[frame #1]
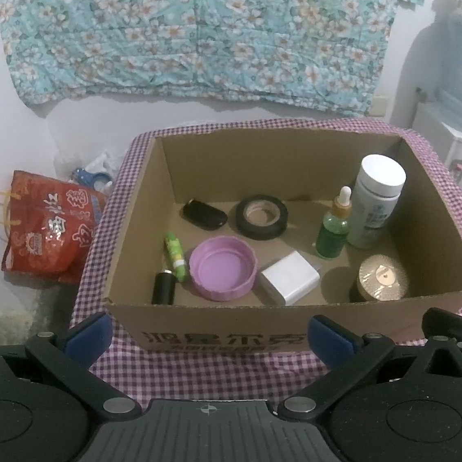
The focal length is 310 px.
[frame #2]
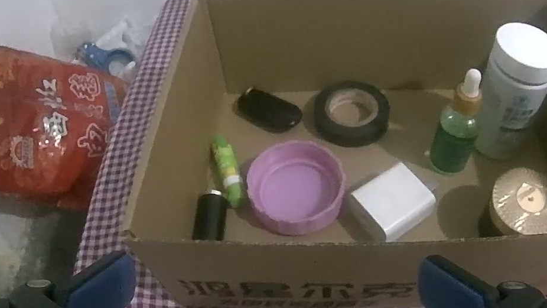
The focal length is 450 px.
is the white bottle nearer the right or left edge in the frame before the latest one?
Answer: Right
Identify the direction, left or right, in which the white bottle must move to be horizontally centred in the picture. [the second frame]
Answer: Left
